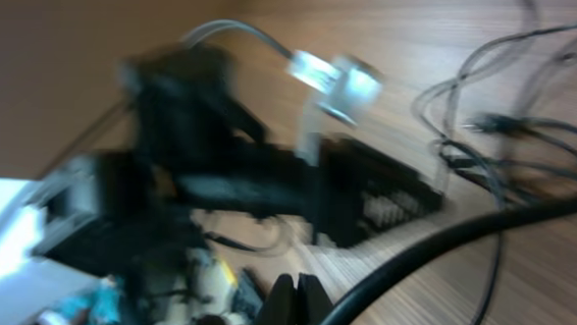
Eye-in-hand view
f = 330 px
From where the camera is, is the point at x=98, y=42 the more distant one compared to the point at x=202, y=272? Reply YES or NO. NO.
Which is the far one, the point at x=440, y=57 or the point at x=536, y=118? My answer is the point at x=440, y=57.
Estimate the distance from the camera to the point at x=420, y=121. It's roughly 37.9 centimeters from the lens.
What is the distance between the camera and the point at x=8, y=273? Estimated at 21.1 centimeters.
Depth to the point at x=135, y=217, please. Roughly 21.5 centimeters from the viewpoint.
How much is the distance from the point at x=440, y=57 to the point at x=8, y=273? approx 42.5 centimeters
Measure the straight-line distance from the point at x=202, y=272 to the point at x=135, y=217. About 241.2 centimeters, straight-line.
